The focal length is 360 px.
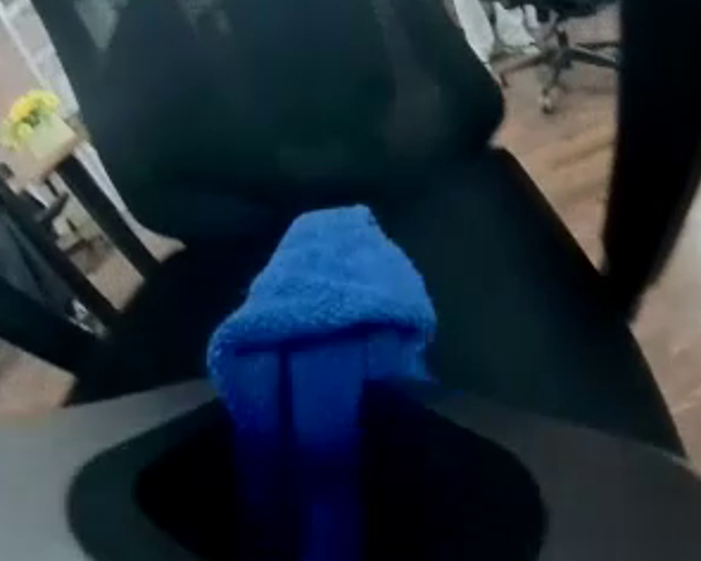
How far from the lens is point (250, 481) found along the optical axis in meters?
0.093

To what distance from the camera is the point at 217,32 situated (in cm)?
26.9

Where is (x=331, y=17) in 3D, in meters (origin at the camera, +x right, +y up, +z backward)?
(-0.012, 0.222, -0.252)

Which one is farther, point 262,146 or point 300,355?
point 262,146

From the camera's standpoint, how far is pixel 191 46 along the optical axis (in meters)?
0.280

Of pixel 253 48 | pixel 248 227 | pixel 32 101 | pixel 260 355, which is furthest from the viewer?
pixel 32 101

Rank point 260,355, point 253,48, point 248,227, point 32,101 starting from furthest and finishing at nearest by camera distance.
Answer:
point 32,101 > point 248,227 > point 253,48 > point 260,355

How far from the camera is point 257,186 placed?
0.385m

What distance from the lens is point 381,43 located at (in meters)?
0.270

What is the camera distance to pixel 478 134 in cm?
33.2

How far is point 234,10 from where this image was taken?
25.5 centimetres

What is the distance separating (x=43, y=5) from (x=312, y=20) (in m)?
0.357

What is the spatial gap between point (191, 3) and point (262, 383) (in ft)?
1.158

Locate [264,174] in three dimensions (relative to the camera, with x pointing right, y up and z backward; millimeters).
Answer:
(-94, 114, -372)

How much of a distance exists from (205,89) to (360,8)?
174 mm

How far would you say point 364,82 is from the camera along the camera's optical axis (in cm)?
29.5

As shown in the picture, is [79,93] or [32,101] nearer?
[79,93]

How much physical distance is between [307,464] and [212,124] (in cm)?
34.8

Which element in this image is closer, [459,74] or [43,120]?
[459,74]

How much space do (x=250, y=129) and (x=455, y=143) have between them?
0.693 feet

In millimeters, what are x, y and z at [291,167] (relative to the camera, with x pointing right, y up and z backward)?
(-63, 119, -364)

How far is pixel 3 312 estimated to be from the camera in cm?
29.1

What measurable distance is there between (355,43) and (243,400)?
0.982 feet
